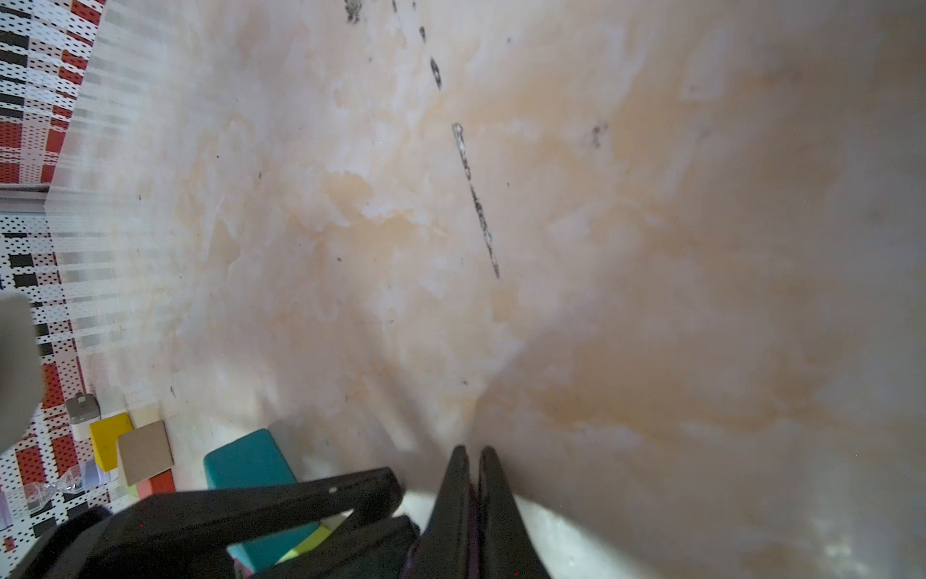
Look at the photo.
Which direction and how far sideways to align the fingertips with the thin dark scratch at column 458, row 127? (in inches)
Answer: Left 0.1 inches
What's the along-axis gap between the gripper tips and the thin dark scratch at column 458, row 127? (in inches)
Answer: Around 1.5 inches
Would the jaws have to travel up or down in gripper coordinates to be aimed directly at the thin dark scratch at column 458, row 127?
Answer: Up
